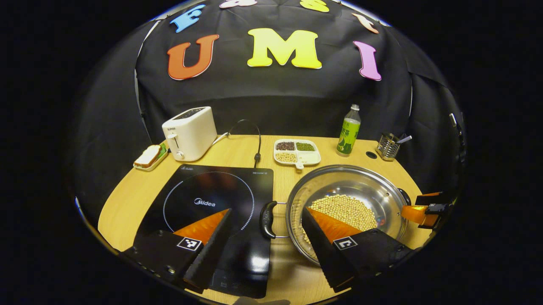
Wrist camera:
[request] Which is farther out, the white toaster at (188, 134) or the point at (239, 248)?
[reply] The white toaster at (188, 134)
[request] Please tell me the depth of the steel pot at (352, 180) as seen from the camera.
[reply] Approx. 27.5 cm
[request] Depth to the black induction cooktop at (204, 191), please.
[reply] Approx. 25.2 cm
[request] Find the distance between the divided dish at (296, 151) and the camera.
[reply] Approx. 44.9 cm
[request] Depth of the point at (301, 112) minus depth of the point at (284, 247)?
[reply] Approx. 40.8 cm
